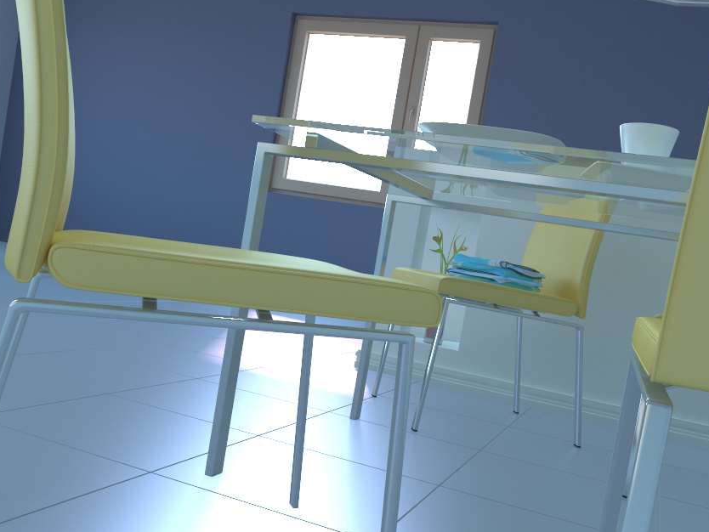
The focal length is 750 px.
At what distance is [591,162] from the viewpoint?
3.39 feet

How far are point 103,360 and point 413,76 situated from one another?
3.50m

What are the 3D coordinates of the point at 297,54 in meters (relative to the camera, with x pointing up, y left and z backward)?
(1.48, 0.40, -5.34)

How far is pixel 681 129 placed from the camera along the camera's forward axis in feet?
14.2

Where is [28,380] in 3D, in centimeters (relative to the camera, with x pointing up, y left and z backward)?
(-26, 73, -169)

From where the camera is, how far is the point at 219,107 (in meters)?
5.51

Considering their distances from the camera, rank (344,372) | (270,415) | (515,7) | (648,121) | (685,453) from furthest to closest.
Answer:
1. (515,7)
2. (648,121)
3. (344,372)
4. (685,453)
5. (270,415)

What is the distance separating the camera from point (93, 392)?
5.51 feet

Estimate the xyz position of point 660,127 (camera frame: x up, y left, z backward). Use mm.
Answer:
(213, -473, -1160)

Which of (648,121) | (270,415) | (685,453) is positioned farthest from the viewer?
(648,121)

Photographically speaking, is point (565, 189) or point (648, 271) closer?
point (565, 189)

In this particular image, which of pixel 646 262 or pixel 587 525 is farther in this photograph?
pixel 646 262

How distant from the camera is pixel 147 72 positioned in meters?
5.76

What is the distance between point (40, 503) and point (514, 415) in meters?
1.51

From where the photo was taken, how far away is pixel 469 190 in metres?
1.67

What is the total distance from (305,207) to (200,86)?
127 cm

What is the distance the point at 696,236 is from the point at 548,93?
4173 mm

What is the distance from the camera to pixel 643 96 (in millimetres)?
4430

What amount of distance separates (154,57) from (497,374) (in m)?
4.28

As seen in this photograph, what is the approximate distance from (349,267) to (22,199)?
173 inches

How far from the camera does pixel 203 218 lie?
218 inches

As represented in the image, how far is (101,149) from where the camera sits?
5895mm

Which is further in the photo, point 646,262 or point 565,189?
point 646,262
